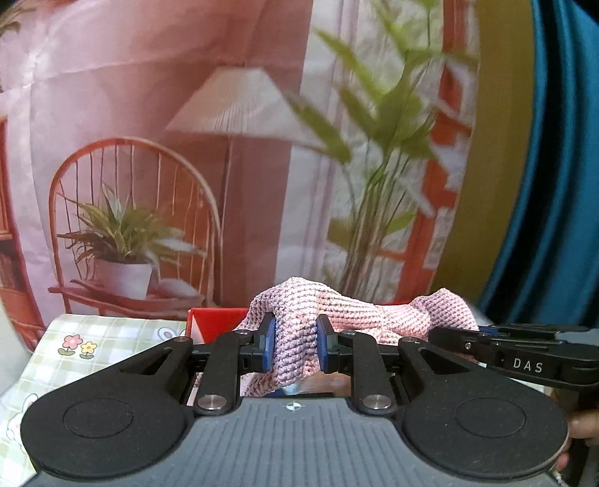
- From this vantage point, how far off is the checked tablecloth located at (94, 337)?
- Roughly 0.384 metres.
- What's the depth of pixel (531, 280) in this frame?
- Roughly 0.585 metres.
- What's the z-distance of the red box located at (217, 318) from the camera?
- Roughly 0.321 metres.
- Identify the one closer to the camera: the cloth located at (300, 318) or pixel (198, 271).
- The cloth located at (300, 318).
